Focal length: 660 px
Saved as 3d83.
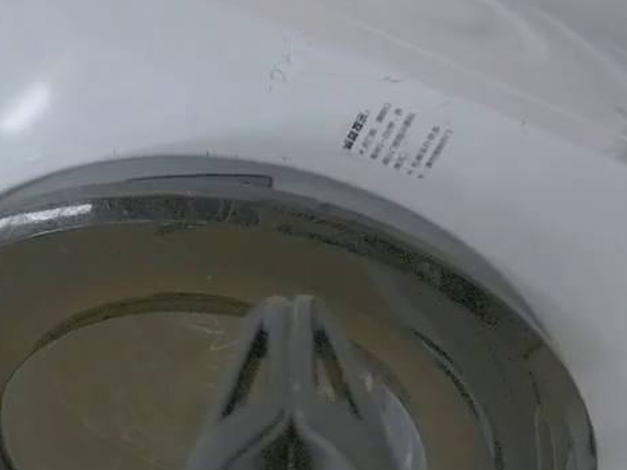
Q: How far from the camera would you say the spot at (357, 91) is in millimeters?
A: Somewhere near 311mm.
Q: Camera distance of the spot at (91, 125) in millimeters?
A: It's roughly 321mm from the lens.
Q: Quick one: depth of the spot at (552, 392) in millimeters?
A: 363mm, roughly.
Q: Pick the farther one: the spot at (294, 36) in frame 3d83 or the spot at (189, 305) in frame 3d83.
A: Farther: the spot at (189, 305) in frame 3d83
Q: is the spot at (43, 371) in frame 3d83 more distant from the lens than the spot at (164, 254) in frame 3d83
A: Yes
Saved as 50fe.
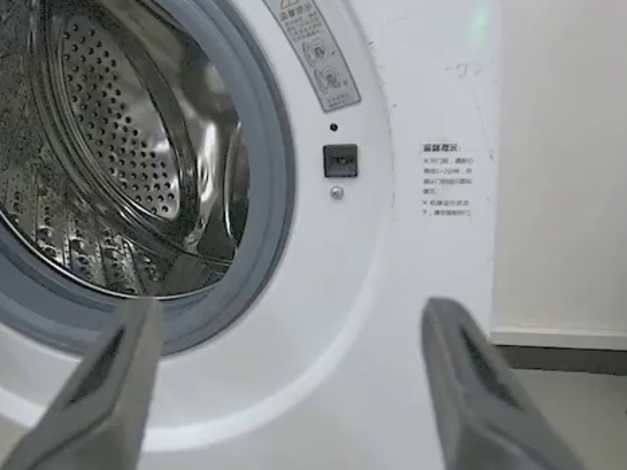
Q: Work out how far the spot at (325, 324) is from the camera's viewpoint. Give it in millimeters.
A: 479mm, roughly.
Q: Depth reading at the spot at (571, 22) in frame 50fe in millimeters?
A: I'd estimate 823mm.
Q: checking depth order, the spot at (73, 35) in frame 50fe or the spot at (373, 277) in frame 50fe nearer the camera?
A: It looks like the spot at (373, 277) in frame 50fe is nearer.
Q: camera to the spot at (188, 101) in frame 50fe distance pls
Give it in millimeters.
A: That's 834mm.
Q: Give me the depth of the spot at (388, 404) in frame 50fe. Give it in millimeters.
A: Somewhere near 476mm.
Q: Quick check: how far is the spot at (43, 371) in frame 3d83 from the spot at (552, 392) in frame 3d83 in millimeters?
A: About 315mm apart.
